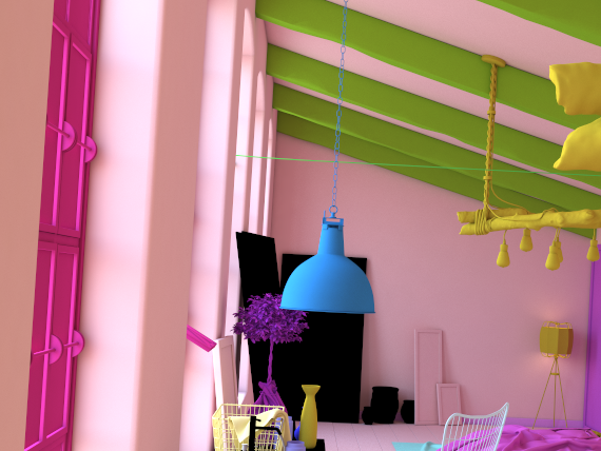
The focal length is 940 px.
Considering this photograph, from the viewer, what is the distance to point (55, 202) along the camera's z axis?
2682 millimetres

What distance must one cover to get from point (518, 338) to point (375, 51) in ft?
22.0

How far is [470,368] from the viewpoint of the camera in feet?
41.6

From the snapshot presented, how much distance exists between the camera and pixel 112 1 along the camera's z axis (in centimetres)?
305

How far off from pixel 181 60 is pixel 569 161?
2.10m

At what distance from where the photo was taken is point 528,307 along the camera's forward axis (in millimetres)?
12735

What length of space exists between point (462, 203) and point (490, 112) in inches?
228

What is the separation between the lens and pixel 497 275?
12756mm

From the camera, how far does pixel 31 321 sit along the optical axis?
68.7 inches

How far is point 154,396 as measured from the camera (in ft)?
10.7

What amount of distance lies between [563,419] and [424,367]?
6.99ft

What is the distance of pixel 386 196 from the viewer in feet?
42.1

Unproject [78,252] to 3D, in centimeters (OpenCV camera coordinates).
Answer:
(-68, 8, 295)

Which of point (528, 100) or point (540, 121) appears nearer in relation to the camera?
point (528, 100)

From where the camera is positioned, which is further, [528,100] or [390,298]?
[390,298]

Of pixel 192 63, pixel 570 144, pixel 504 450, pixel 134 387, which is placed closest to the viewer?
pixel 570 144

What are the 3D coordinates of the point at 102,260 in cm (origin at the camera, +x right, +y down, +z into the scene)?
(-61, 11, 300)

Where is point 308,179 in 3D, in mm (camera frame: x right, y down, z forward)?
(116, -622, 12843)

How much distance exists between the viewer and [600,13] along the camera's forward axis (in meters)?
5.14

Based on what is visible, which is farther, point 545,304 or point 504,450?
point 545,304

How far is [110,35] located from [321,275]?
219 cm

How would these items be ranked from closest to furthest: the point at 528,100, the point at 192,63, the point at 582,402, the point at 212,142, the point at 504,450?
the point at 192,63 < the point at 212,142 < the point at 528,100 < the point at 504,450 < the point at 582,402

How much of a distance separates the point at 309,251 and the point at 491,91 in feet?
19.7
